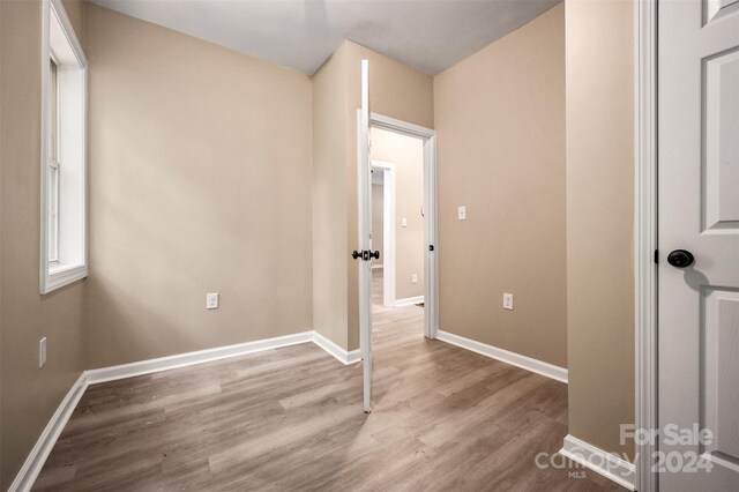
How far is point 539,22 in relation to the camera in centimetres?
213

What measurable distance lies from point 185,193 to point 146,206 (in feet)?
0.89

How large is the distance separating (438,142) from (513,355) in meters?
2.01

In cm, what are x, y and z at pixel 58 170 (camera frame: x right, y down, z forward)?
(-197, -48, 188)

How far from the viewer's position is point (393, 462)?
4.26 feet

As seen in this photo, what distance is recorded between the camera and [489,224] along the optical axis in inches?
98.3

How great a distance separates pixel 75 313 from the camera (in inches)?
71.3

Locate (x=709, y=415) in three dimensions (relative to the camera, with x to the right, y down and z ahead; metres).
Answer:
(1.13, 0.56, 0.99)

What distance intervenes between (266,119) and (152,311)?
1.81 m

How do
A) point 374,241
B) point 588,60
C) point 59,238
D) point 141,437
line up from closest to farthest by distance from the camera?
point 588,60, point 141,437, point 59,238, point 374,241

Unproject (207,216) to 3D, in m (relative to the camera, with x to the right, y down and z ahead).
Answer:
(-1.31, -0.24, 2.41)

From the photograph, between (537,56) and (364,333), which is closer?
(364,333)

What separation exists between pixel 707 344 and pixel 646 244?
1.19 feet

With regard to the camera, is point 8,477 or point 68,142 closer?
point 8,477

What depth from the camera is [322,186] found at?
9.00 ft

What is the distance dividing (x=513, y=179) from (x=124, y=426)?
2.91 metres

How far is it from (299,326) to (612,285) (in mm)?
2388

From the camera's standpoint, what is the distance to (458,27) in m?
2.25

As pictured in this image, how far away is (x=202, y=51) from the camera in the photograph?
2389 millimetres

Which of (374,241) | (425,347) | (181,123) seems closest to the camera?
(181,123)

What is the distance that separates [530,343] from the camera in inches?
87.8

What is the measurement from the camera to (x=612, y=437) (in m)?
1.21

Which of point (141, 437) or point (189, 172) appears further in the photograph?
point (189, 172)
